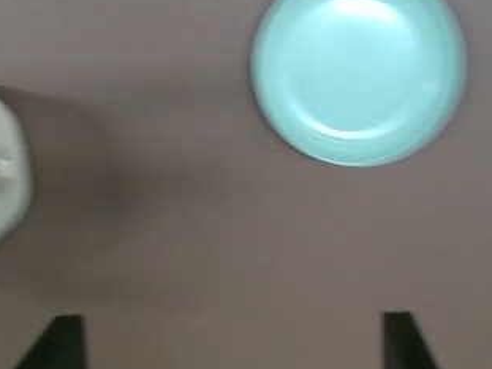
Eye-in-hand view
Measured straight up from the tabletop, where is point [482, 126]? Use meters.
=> 0.000 meters
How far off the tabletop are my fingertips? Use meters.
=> 0.475 meters
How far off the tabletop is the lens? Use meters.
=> 0.619 meters
